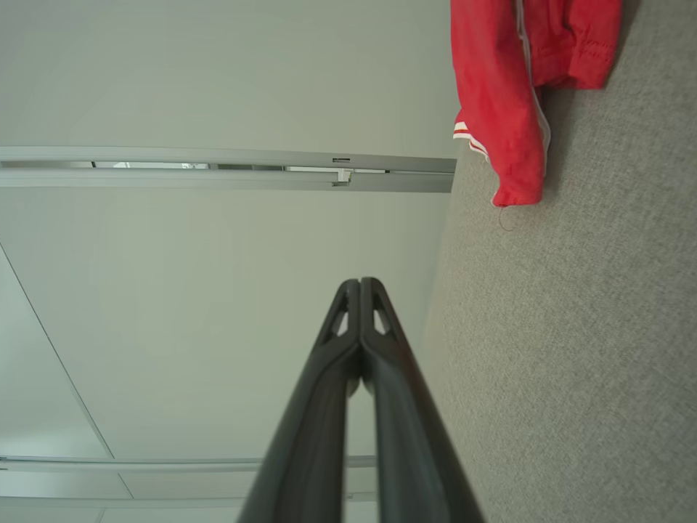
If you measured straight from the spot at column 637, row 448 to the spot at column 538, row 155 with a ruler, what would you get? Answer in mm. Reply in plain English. In the real scene, the spot at column 637, row 448 and the spot at column 538, row 155 are separated by 144 millimetres, point to point.
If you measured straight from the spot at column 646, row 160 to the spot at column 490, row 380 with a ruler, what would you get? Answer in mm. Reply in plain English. In the real scene, the spot at column 646, row 160 and the spot at column 490, row 380 are separated by 180 millimetres, point to point.
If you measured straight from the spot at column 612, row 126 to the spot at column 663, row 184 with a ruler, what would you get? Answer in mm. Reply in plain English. In the real scene, the spot at column 612, row 126 and the spot at column 663, row 184 are separated by 37 millimetres, point to point.
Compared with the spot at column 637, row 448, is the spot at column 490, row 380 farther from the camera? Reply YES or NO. YES.
